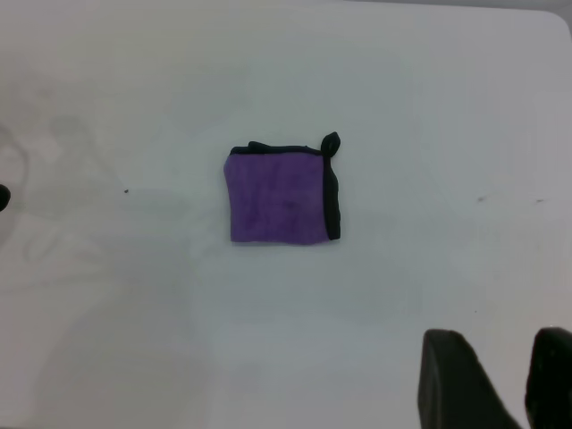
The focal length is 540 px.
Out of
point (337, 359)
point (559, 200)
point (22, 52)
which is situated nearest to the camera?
point (337, 359)

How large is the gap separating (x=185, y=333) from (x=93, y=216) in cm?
16.4

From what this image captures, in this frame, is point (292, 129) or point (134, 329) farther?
point (292, 129)

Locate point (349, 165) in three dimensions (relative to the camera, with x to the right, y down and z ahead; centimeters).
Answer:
(7.6, -5.9, 60.1)

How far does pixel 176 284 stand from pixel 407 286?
0.22m

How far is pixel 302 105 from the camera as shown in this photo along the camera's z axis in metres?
0.65

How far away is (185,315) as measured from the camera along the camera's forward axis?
19.98 inches

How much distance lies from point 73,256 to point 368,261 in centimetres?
29.1

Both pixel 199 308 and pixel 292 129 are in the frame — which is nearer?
pixel 199 308

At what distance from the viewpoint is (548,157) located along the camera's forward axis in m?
0.61

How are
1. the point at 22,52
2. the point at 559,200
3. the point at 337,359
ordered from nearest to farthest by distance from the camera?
1. the point at 337,359
2. the point at 559,200
3. the point at 22,52

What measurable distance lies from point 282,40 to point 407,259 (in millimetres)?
338

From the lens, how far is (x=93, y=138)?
0.61m

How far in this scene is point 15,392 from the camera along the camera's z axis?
0.47 metres

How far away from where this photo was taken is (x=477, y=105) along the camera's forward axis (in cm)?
64.8

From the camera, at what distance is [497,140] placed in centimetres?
62.0

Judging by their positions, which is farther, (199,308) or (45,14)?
(45,14)

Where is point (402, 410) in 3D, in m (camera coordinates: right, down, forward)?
(0.103, 0.163, 0.464)

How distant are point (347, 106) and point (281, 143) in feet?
0.31

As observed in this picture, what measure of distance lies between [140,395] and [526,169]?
1.506 feet

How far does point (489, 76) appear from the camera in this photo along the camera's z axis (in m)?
0.67

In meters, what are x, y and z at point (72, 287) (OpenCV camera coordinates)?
(-0.198, 0.065, 0.522)

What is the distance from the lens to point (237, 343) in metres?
0.49
